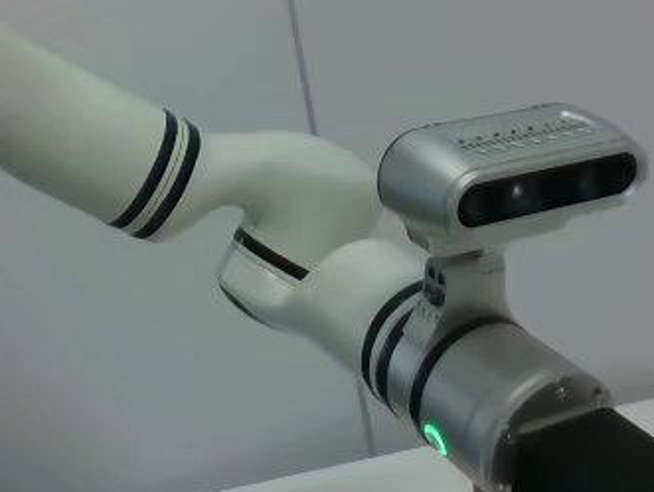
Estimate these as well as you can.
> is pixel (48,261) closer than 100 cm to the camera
Yes.
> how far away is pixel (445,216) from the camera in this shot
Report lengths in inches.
The camera is 17.9 in from pixel (445,216).
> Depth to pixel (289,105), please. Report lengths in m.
The depth is 0.847 m.
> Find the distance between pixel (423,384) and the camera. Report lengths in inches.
19.5 in, roughly.
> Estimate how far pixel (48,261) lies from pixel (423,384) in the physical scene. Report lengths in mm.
Roughly 409 mm.
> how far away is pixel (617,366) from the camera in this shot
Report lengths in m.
It's about 0.924 m away.
